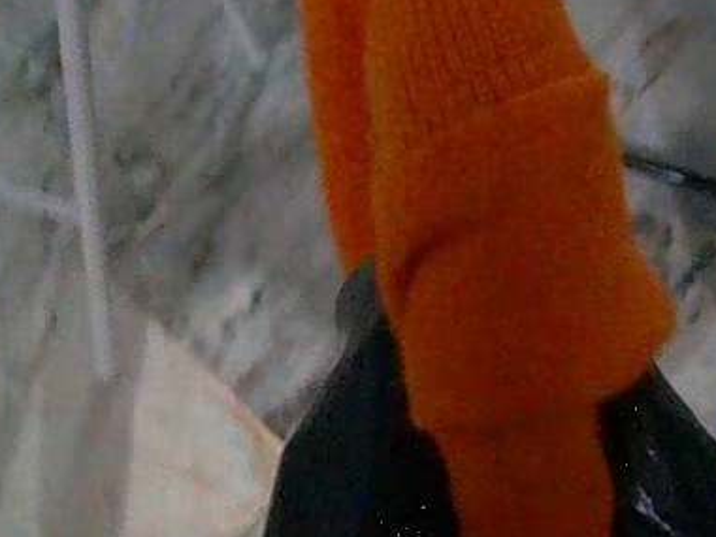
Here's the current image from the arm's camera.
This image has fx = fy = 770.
[request] Could you work out the distance between point (511,355) and point (279,389)? I need it in centimetres. Tell me briefly.
[reply] Looks like 70.4 cm.
[request] Depth of point (415,36) from the viewer? I need it in centimetres. Answer in a sentence.
[reply] Point (415,36) sits about 5.9 cm away.
[request] How long would a straight line from point (89,266) to point (113,456) be? I need it in centimetres. Tell me briefly.
[reply] 18.6 cm
[request] I want the one farther from the camera, point (113,456) or point (511,355). Tell me briefly.
[reply] Point (113,456).
